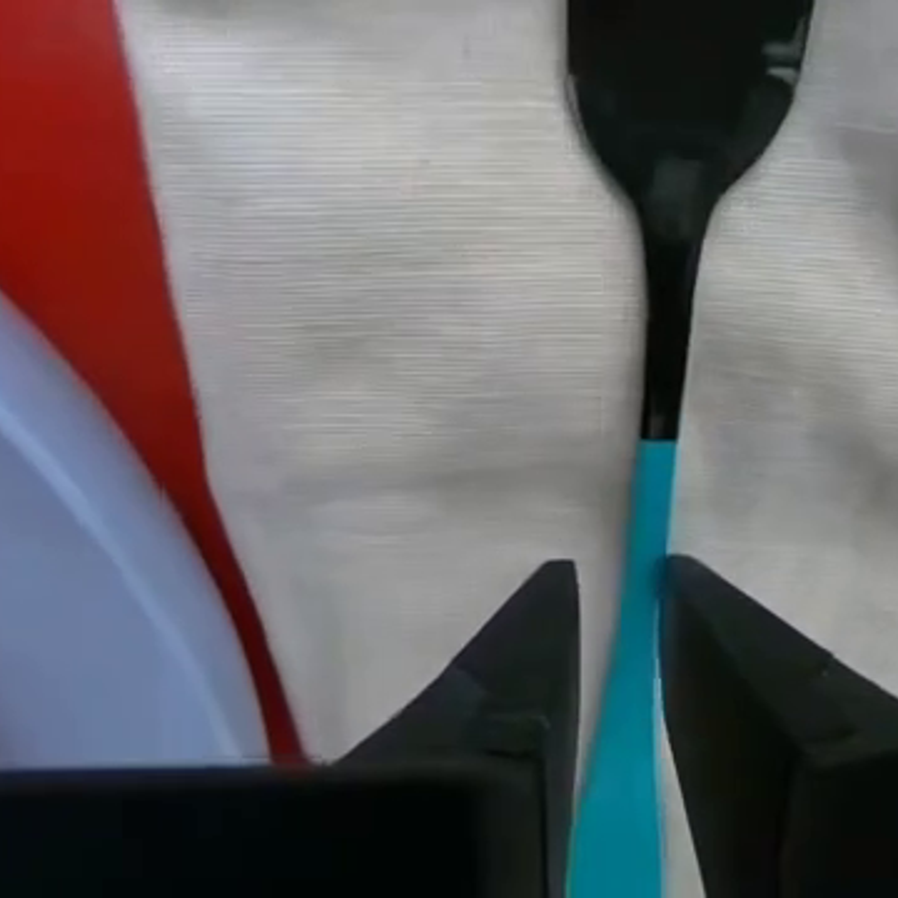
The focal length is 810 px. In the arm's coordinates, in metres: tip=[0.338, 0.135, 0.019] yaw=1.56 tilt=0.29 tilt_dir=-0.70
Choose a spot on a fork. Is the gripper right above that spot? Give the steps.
Fork: pixel (664, 150)
Going straight down, the gripper lands at: (622, 553)
Error right in the image ≈ 0.001 m
Error up in the image ≈ 0.054 m
Image right, in the arm's axes = (cos(yaw), sin(yaw)) = (cos(1.56), sin(1.56)) = (0.011, 1.000)
Image up, in the arm's axes = (-sin(yaw), cos(yaw)) = (-1.000, 0.011)
Move = error right × image right + error up × image up = 0.001 × (0.011, 1.000) + 0.054 × (-1.000, 0.011) = (-0.054, 0.002) m
New position = tip + move = (0.338, 0.135) + (-0.054, 0.002) = (0.284, 0.137) m
Distance to move = √((-0.054)² + 0.002²) = 0.054 m
Lined up (within 0.02 m)? 0.054 ≥ 0.02, so no
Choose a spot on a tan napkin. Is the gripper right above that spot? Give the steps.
Tan napkin: pixel (397, 325)
Going straight down, the gripper lands at: (622, 553)
Error right in the image ≈ -0.029 m
Error up in the image ≈ 0.033 m
Image right, in the arm's axes = (cos(yaw), sin(yaw)) = (cos(1.56), sin(1.56)) = (0.011, 1.000)
Image up, in the arm's axes = (-sin(yaw), cos(yaw)) = (-1.000, 0.011)
Move = error right × image right + error up × image up = -0.029 × (0.011, 1.000) + 0.033 × (-1.000, 0.011) = (-0.033, -0.029) m
New position = tip + move = (0.338, 0.135) + (-0.033, -0.029) = (0.305, 0.106) m
Distance to move = √((-0.033)² + (-0.029)²) = 0.044 m
Lined up (within 0.02 m)? 0.044 ≥ 0.02, so no
